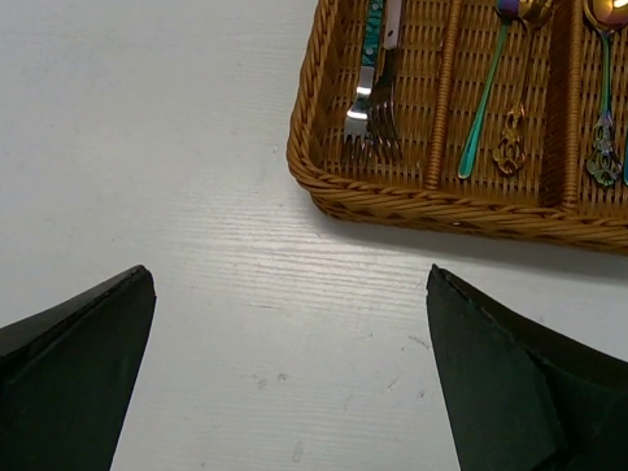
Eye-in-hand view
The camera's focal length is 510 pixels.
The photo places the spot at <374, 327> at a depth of 376 mm.
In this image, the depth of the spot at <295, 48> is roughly 444 mm.
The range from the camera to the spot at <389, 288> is 382 mm.
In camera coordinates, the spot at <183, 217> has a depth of 413 mm.
